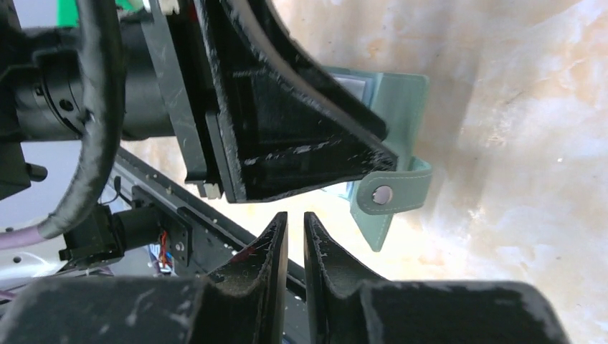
- front-most of the spot at 149,181, the strap at 391,193: strap at 391,193
- the spot at 372,137 observed depth (inches): 6.0
- sensor-to-spot at 330,136 distance (inches): 5.9
